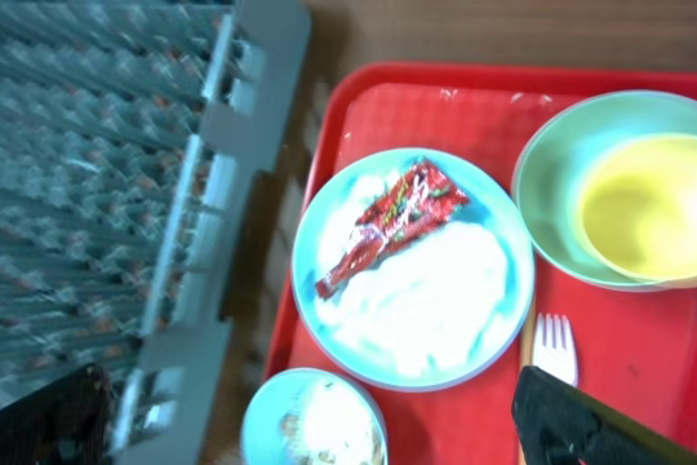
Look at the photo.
Pushing it toward the image centre, which direction does the yellow cup go: left or right?
left
Moving the green bowl at pixel <618, 116> away from the photo's centre by pulling: which side is the puller on, left or right?
right
Splitting the photo into two halves along a vertical line through the gripper, is the yellow cup found in the left or right part?
right
